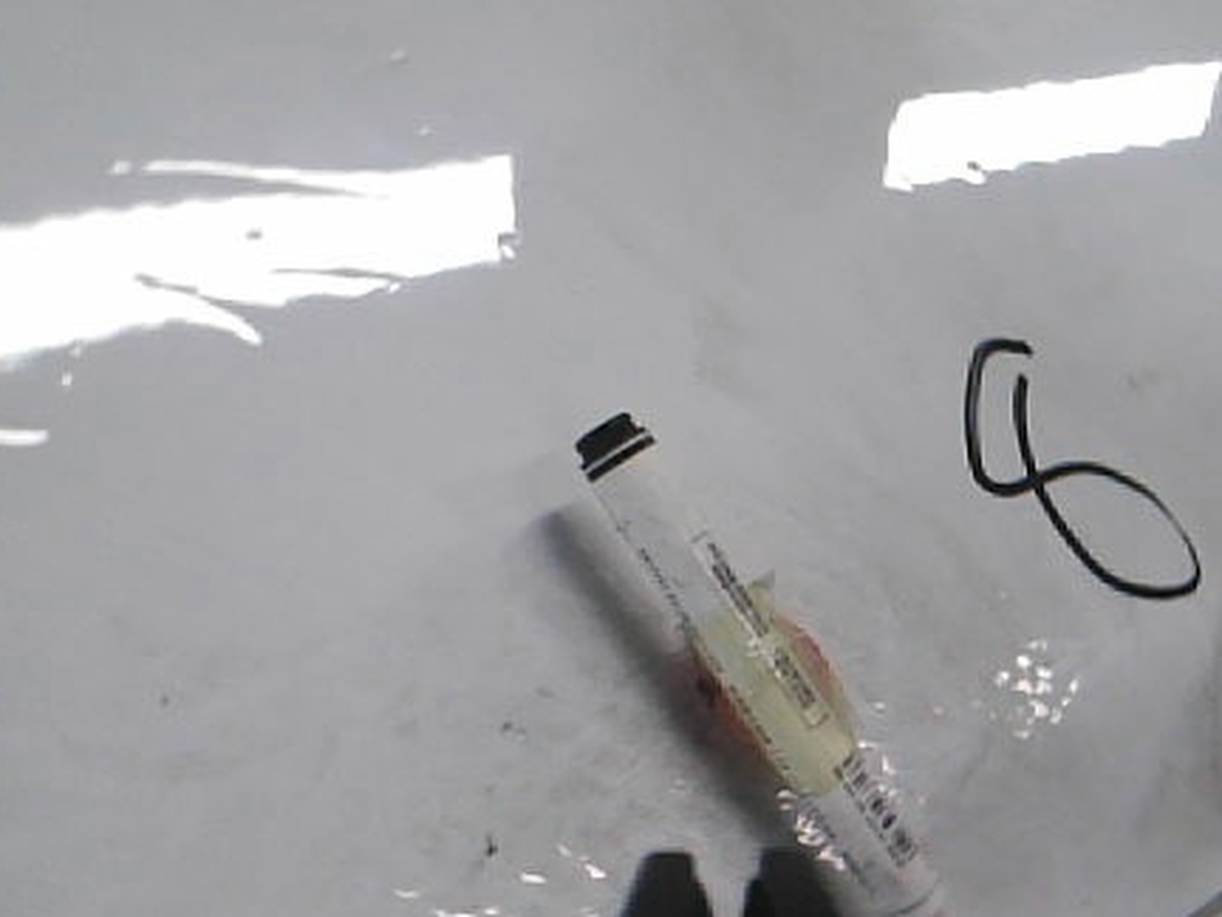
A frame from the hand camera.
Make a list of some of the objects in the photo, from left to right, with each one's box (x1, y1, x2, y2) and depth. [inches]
1. orange round object: [693, 609, 849, 753], 11.4 in
2. black string loop: [965, 337, 1202, 600], 14.4 in

